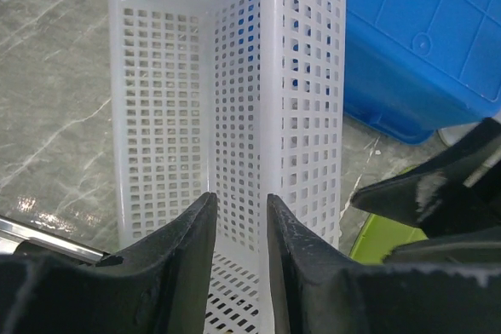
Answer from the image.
the white container located at <227, 41> lateral side vs the fingertips - left
the blue container located at <437, 38> horizontal side vs hand - right
TCP approach distance the blue container located at <437, 38> - 8 inches
